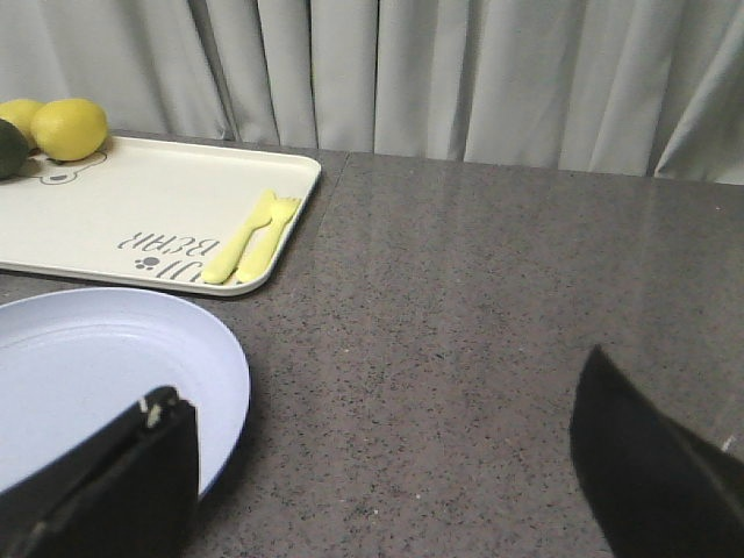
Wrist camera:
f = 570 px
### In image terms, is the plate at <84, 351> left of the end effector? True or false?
True.

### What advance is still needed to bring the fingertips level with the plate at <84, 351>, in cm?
24.7 centimetres.

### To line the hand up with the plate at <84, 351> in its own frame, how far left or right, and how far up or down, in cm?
Left: 19.8 centimetres, down: 12.1 centimetres.

